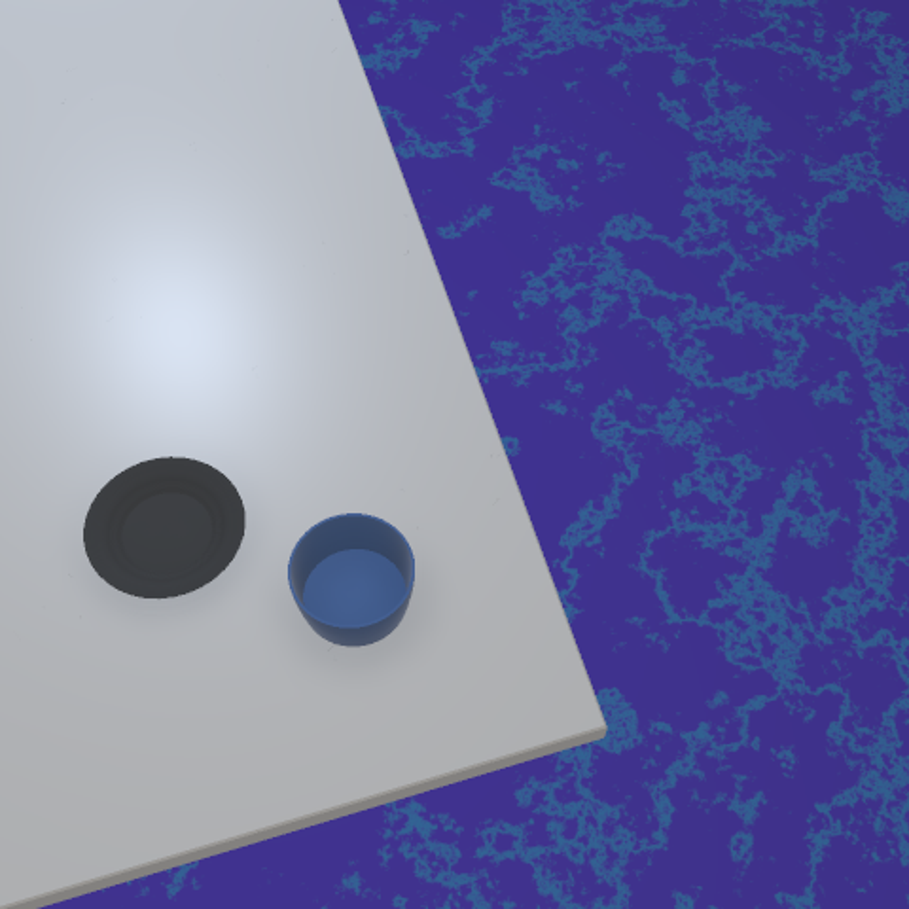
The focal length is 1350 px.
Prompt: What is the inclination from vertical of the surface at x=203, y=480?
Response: 71 degrees

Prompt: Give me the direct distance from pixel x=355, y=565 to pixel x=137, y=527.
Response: 198 millimetres

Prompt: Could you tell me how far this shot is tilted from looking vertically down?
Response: 30 degrees

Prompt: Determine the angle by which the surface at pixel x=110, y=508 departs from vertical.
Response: 70 degrees

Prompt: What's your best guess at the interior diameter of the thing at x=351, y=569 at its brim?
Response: 102 millimetres

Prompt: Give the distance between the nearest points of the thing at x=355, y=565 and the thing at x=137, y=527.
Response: 59 millimetres

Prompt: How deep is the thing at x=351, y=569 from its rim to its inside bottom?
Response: 52 millimetres

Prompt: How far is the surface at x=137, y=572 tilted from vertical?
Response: 67 degrees

